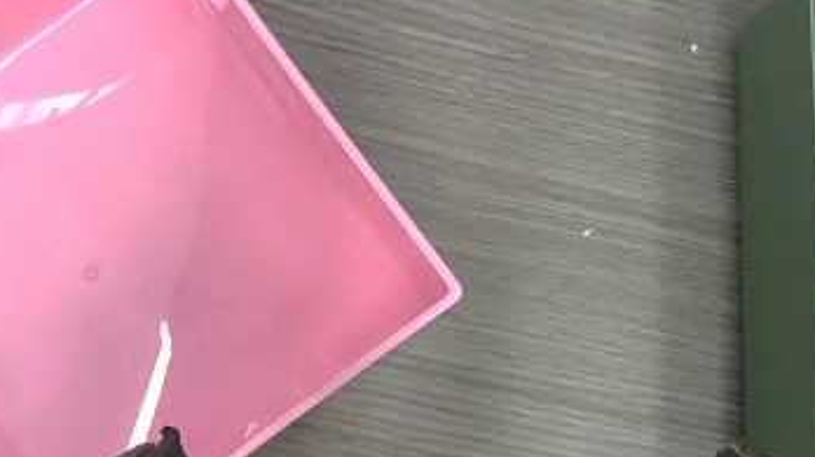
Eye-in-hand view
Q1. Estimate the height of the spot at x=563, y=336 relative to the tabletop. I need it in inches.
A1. 0.0 inches.

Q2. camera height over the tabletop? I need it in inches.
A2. 11.6 inches.

